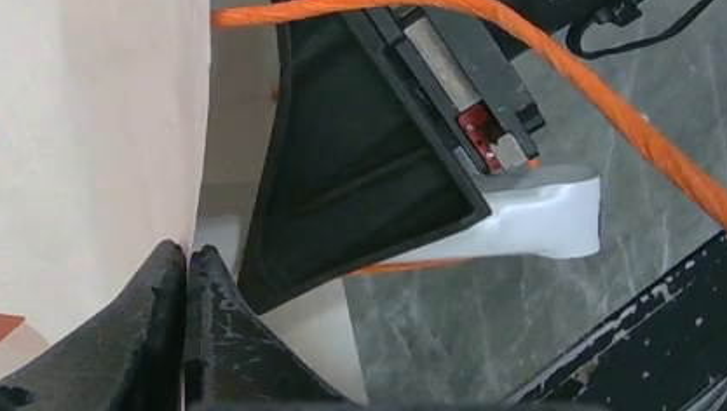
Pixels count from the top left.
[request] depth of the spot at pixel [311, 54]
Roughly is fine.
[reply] About 20 centimeters.
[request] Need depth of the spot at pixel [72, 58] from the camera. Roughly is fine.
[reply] About 30 centimeters.
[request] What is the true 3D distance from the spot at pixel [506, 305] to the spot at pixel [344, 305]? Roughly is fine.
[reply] About 9 centimeters.
